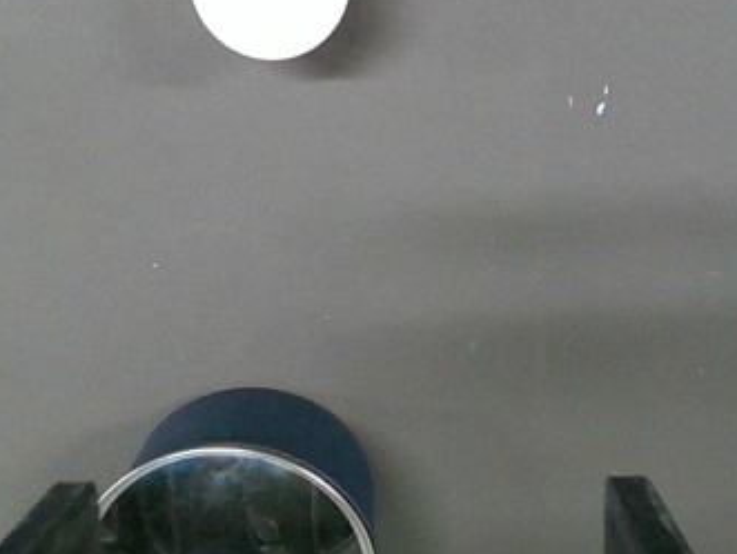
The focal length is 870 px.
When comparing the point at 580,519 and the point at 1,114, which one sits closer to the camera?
the point at 1,114

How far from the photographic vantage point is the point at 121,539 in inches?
19.87

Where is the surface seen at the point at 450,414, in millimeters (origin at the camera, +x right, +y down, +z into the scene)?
(53, 87, 558)

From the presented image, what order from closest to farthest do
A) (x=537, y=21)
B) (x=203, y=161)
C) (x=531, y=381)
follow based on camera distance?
(x=537, y=21), (x=203, y=161), (x=531, y=381)

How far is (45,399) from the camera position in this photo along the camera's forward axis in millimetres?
561

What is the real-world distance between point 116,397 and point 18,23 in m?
0.234

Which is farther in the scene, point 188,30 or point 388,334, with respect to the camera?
point 388,334

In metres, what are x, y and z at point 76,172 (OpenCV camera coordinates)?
(-0.172, -0.062, 0.514)

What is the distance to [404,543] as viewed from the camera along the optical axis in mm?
588

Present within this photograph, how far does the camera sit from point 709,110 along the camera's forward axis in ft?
1.615

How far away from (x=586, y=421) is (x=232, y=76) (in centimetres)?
30.8

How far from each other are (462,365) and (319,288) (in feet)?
0.336

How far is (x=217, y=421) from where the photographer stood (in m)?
0.517

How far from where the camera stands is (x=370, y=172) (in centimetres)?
51.0

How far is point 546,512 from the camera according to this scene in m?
0.578

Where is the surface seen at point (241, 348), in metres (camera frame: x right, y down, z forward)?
(-0.078, 0.044, 0.547)

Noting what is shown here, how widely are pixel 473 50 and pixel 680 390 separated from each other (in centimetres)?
25.4

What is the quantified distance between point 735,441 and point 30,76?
0.492 m

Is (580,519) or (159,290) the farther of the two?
(580,519)

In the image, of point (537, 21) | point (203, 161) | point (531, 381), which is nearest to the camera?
point (537, 21)

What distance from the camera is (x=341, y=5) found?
0.402 metres

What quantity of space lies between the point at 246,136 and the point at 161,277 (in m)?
0.102

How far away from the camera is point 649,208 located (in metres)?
0.512
